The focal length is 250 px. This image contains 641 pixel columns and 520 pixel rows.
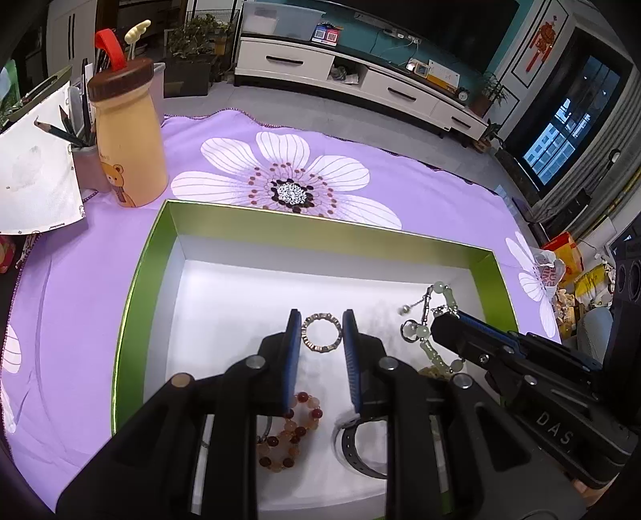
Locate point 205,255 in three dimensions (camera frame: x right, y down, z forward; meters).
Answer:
(-0.091, 0.001, 0.181)

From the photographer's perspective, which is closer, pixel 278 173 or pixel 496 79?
pixel 278 173

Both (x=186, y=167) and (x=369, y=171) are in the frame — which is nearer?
(x=186, y=167)

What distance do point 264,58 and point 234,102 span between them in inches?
14.36

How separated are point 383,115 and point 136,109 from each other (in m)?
1.847

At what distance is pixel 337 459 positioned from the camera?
0.134m

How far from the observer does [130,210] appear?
19.2cm

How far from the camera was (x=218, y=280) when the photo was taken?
186mm

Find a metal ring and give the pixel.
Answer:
(321, 333)

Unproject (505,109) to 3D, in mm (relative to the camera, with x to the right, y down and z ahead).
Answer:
(1867, -1454, 1628)

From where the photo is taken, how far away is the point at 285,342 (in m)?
0.095

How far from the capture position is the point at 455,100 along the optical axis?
143.1 cm

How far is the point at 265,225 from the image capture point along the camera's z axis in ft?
0.513

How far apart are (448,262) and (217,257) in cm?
20.2

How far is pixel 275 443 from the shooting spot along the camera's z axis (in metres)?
0.129

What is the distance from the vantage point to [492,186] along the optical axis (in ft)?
5.390

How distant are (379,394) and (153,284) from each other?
0.133m

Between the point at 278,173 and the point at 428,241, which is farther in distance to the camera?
the point at 278,173

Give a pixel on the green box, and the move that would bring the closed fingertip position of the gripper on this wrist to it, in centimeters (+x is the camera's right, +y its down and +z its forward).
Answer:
[132, 288], offset (-9.4, -1.7, -3.4)
